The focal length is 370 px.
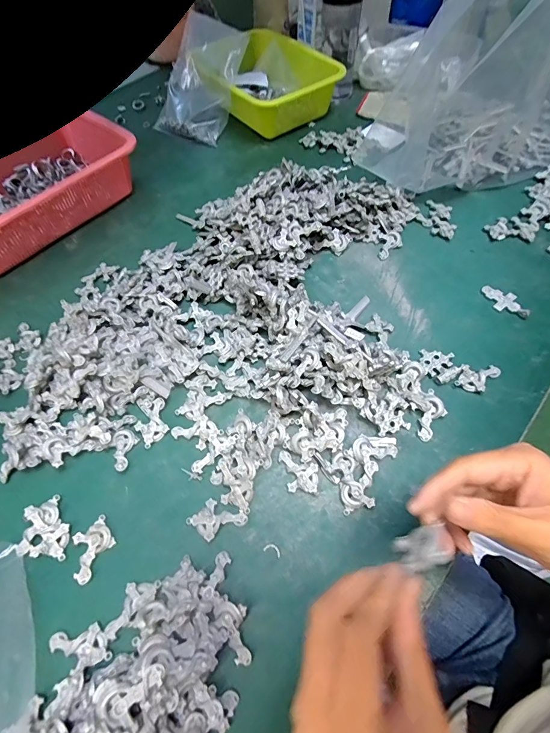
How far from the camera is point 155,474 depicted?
1.165ft

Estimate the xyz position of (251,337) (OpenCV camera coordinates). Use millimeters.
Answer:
(-26, -32, 415)

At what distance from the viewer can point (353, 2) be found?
636 mm

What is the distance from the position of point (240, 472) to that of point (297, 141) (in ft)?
1.97

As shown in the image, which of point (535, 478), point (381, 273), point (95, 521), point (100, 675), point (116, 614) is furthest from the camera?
point (381, 273)

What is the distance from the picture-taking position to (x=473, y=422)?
360 mm

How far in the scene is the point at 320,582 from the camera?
0.30 meters

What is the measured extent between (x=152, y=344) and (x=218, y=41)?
55.9 centimetres

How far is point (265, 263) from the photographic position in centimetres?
46.9

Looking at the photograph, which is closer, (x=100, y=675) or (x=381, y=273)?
(x=100, y=675)

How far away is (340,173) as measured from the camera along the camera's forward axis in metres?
0.54

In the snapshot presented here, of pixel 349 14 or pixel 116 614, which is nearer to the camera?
pixel 116 614

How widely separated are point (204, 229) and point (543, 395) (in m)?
0.47

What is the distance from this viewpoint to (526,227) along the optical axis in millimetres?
497

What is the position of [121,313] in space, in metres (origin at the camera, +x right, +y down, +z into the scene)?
(-0.183, -0.063, 0.438)

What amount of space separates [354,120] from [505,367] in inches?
22.35

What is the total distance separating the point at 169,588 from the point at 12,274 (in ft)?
1.54

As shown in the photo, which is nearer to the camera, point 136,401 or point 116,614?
point 116,614

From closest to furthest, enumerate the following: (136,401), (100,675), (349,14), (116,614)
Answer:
(100,675)
(116,614)
(136,401)
(349,14)

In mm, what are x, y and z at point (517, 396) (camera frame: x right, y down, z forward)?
(249, 31, 376)

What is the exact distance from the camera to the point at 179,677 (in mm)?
244

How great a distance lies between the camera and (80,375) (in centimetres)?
37.6

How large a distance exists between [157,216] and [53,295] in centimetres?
19.5
